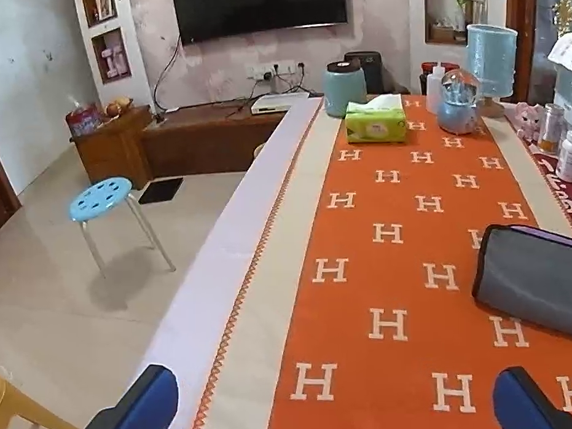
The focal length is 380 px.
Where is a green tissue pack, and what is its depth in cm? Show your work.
Location: (376, 122)
Endpoints: (344, 121), (405, 117)
Size in pixels = √((405 − 344)² + (121 − 117)²) = 61 px
Actual size ≈ 13.2 cm
Distance from the camera = focal length × actual size ÷ size in pixels = 380 × 13.2 ÷ 61 = 82.2 cm
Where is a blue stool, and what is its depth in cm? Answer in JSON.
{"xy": [106, 193], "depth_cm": 138.8}
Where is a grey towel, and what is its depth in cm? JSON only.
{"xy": [556, 282], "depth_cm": 45.6}
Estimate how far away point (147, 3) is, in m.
1.914
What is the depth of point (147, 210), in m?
2.139
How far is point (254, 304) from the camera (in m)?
0.489
